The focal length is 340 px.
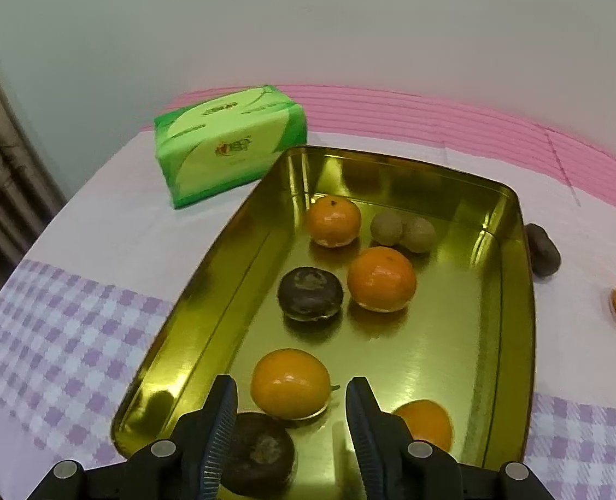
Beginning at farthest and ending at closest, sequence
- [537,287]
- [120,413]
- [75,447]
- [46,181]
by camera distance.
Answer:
1. [46,181]
2. [537,287]
3. [75,447]
4. [120,413]

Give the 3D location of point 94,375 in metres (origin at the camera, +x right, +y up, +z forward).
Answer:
(-0.146, -0.081, 0.183)

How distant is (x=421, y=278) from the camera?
0.717ft

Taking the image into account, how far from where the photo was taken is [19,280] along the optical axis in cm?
25.7

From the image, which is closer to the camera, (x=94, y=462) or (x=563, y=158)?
(x=94, y=462)

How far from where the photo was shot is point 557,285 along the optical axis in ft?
0.68

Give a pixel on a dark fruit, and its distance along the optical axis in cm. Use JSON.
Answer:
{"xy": [258, 452], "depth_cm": 12.7}

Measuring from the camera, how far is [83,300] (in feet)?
0.75

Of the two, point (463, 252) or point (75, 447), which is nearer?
point (75, 447)

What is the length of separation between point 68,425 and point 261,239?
0.19 meters

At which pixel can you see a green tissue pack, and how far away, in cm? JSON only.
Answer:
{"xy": [230, 145], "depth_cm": 27.3}

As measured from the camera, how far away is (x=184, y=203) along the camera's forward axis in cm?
28.9

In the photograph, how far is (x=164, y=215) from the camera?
289 millimetres

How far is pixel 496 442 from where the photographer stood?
12.8 centimetres

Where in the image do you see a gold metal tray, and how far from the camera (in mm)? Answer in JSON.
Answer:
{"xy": [515, 309], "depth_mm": 168}

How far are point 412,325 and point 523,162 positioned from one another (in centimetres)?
26.4

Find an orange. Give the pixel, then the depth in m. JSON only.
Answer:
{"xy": [291, 383], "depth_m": 0.146}

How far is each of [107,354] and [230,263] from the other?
110 mm

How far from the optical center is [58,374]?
18.3 centimetres

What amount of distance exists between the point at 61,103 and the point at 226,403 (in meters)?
0.88

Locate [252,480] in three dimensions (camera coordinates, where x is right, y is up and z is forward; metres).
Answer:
(-0.024, -0.099, 0.119)
